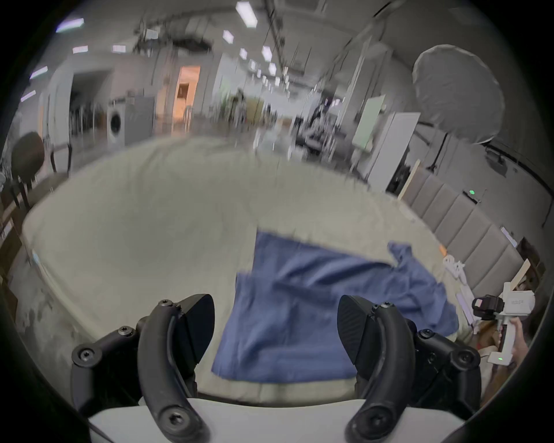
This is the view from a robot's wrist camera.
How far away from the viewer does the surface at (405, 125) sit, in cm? Maybe 200.9 centimeters.
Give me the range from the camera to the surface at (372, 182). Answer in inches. Somewhere near 116.2 inches.
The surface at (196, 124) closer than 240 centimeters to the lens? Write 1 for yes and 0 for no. 0
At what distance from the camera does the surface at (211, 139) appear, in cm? It's roughly 94.0 centimeters from the lens.
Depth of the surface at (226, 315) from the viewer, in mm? The surface at (226, 315) sits about 216 millimeters away.
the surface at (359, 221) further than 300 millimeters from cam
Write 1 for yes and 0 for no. 1
